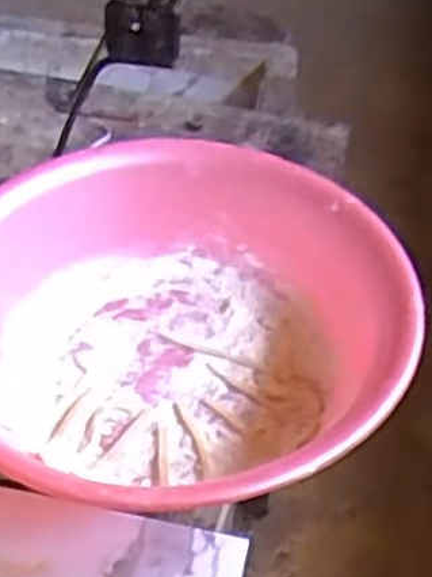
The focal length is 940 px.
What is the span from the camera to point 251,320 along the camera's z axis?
944mm

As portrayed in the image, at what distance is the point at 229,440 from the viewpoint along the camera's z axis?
2.746ft

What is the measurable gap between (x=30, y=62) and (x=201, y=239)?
6.300ft

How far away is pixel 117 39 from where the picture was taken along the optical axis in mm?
906

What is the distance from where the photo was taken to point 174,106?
1.22 m

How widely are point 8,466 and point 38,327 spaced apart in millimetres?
254

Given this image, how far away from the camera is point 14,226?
928 mm

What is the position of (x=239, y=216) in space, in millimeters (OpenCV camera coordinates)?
(23, -75, 989)

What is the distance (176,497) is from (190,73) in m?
2.16

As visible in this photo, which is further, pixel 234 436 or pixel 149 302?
pixel 149 302

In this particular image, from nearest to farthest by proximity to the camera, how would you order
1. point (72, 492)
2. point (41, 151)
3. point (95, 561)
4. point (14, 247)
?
point (72, 492)
point (95, 561)
point (14, 247)
point (41, 151)

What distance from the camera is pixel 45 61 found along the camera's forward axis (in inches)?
107.07

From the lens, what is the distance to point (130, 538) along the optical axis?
752mm

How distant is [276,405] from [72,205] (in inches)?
11.61

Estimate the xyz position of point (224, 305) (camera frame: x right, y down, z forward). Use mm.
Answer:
(8, 17, 965)

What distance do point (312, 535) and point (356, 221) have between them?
3.298 feet

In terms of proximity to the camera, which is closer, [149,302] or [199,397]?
[199,397]

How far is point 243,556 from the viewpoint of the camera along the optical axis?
750 millimetres

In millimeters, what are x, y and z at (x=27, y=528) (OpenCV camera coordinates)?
(-154, 197, 758)

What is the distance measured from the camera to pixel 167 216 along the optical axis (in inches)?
39.22

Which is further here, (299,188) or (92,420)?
(299,188)

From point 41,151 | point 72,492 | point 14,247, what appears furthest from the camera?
point 41,151

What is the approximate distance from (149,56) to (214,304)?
254 millimetres
